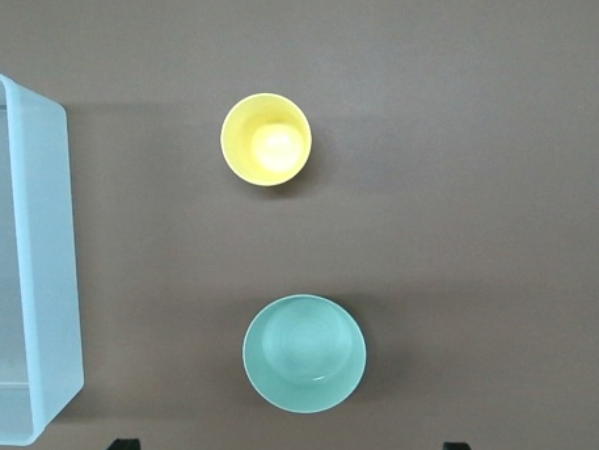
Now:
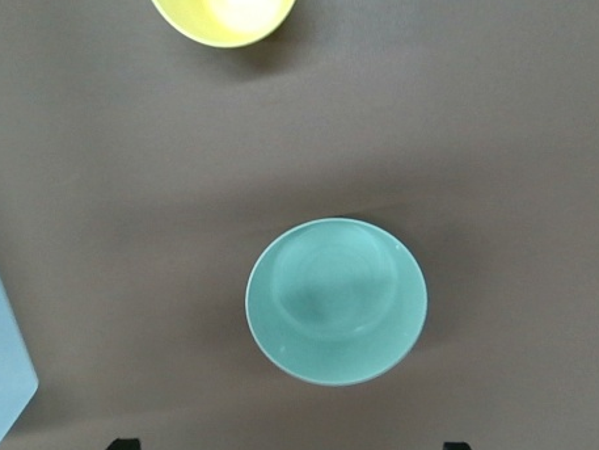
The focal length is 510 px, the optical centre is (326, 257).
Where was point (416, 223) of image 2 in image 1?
[368, 308]
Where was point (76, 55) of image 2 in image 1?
[166, 169]
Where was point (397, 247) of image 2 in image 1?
[352, 322]
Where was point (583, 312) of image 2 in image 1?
[482, 391]
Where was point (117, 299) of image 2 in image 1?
[155, 330]
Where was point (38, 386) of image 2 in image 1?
[83, 386]
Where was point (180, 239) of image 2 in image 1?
[207, 295]
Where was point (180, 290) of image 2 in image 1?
[199, 330]
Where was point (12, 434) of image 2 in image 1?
[55, 421]
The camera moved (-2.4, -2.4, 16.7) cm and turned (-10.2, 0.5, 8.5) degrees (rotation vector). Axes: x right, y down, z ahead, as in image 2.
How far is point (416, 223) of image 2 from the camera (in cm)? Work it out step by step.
Same point in image 1: (368, 308)
Lens distortion: small
Corrected for the turn = (368, 308) rotated by (10.2, -0.5, -8.5) degrees = (364, 211)
Parallax in x = 364 - 416 = -52 px
Pixels from centre = 364 - 326 = 38 px
Depth = (focal length * move right - pixels from centre * move ahead) / parallax = (510 * (-2.4) - 38 * 16.7) / (-52) = (-1224 - 634.6) / (-52) = -1858.6 / (-52) = 35.7 cm
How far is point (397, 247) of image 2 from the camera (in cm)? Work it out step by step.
Same point in image 1: (352, 322)
Lens distortion: small
Corrected for the turn = (352, 322) rotated by (10.2, -0.5, -8.5) degrees = (350, 227)
Parallax in x = 350 - 397 = -47 px
Pixels from centre = 350 - 326 = 24 px
Depth = (focal length * move right - pixels from centre * move ahead) / parallax = (510 * (-2.4) - 24 * 16.7) / (-47) = (-1224 - 400.8) / (-47) = -1624.8 / (-47) = 34.6 cm
